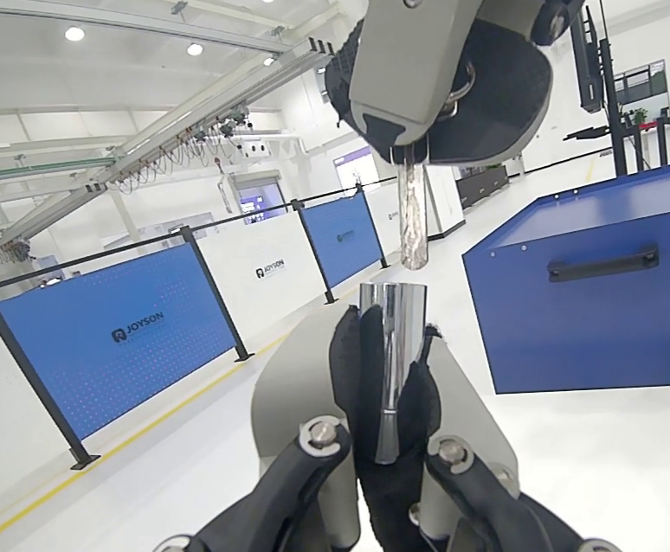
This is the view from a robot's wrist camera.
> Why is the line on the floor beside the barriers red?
It isn't red; it's yellow.
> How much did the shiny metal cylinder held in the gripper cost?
The photo can't show what the metal cylinder cost.
> Find the depth of the point at pixel (x=413, y=217). Measure in metres. Round it. Reply in plain English.
It's about 0.1 metres away.
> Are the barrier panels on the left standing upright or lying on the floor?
The barrier panels are standing upright.
> i need the depth for point (x=21, y=119)
Measure in metres. Round it. Reply in plain English.
5.3 metres.
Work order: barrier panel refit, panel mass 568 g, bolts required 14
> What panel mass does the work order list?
The work order lists a panel mass of 568 g.
